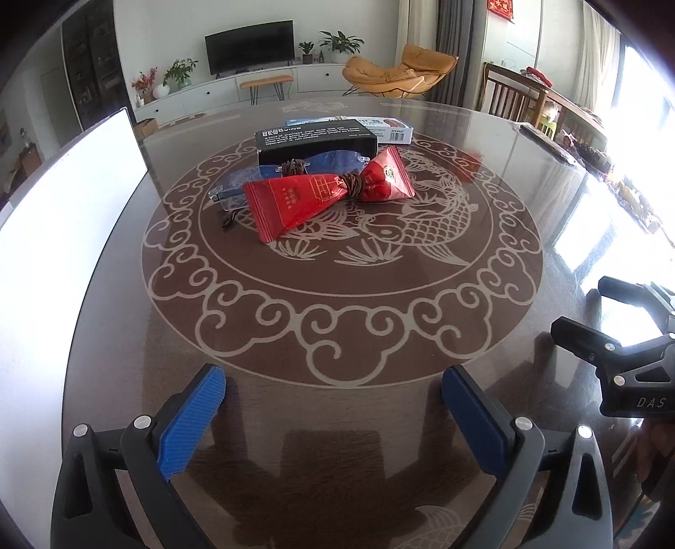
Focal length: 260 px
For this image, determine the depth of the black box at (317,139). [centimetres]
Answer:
Around 18.8 cm.
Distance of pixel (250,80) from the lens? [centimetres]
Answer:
Estimated at 179.3 cm.
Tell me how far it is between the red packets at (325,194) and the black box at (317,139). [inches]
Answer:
Close to 2.7 in.
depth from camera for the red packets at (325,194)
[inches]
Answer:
The camera is 6.4 in from the red packets at (325,194).
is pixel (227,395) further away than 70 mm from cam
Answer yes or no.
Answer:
Yes
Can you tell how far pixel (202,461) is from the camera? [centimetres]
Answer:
It's about 9.0 cm away.
